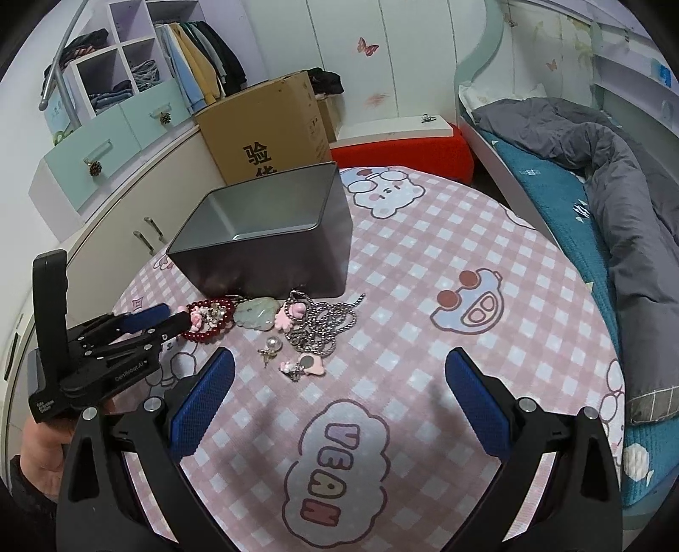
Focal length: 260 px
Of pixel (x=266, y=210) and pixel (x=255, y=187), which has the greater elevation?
Pixel (x=255, y=187)

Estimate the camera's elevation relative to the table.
Around 6.3 inches

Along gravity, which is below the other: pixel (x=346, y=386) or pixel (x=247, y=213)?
Pixel (x=346, y=386)

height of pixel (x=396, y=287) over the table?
Around 0.0 inches

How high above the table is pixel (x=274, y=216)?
Around 0.7 inches

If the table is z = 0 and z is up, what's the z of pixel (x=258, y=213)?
Around 1.0 inches

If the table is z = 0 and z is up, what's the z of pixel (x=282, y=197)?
Around 1.5 inches

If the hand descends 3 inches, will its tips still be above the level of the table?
No

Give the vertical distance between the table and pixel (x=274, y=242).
Around 2.4 inches

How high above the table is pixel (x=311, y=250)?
Around 2.0 inches

